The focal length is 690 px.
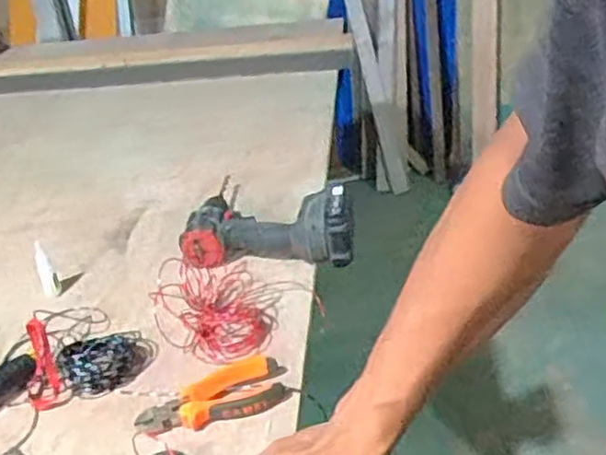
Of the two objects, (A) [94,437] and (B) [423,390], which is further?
(A) [94,437]

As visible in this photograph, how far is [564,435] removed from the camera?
1.861 metres

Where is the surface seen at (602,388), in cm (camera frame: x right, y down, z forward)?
(80.6, 43.2, 191.3)

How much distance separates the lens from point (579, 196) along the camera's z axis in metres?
0.320

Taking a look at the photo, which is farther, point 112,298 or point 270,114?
point 270,114

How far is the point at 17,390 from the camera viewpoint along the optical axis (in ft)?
2.571

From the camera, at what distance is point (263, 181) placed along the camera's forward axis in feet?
4.021

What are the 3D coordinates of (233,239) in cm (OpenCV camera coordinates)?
(-9.8, 1.7, 97.2)

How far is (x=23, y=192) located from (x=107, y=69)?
0.720 metres

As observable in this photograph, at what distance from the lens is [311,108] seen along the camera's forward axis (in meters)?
1.498

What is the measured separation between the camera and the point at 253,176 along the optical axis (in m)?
1.240

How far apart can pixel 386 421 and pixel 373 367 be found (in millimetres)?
37

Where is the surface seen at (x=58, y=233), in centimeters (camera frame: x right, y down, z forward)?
(-39.7, 1.0, 110.8)

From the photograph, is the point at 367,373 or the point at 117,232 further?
the point at 117,232

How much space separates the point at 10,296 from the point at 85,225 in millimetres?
201

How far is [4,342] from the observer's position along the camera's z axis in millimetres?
888

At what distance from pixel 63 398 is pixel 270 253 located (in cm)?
35.1

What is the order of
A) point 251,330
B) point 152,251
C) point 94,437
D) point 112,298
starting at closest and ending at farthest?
point 94,437
point 251,330
point 112,298
point 152,251

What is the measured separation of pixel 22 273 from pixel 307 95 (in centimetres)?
78.7

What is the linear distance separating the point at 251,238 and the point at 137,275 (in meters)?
0.175

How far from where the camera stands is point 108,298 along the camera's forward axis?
945mm

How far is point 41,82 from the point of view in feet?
6.309

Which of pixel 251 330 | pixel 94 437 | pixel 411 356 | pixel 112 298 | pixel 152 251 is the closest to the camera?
pixel 411 356
